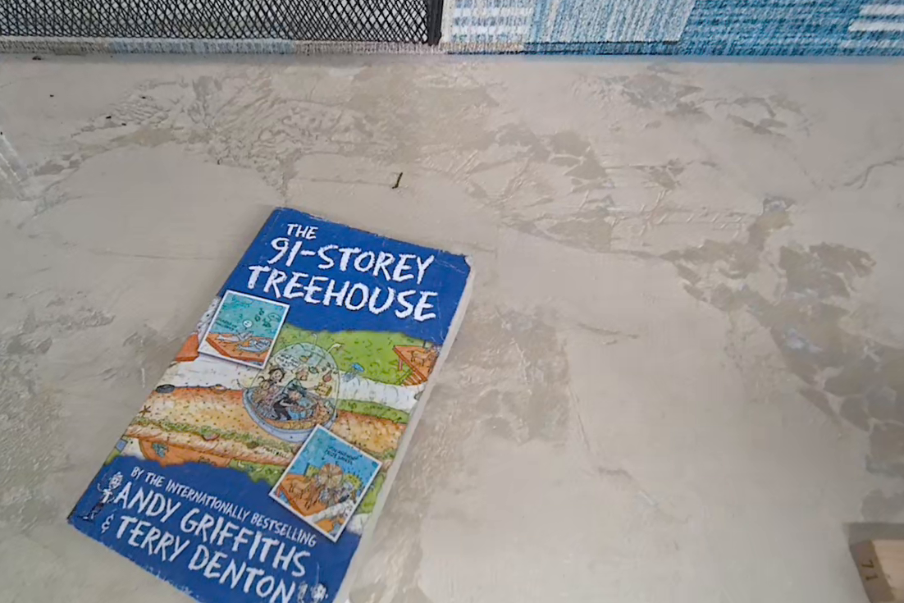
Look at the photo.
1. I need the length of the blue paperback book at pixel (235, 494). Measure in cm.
I make the blue paperback book at pixel (235, 494) about 19.4 centimeters.
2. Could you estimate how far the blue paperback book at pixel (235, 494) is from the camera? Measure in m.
0.253 meters.
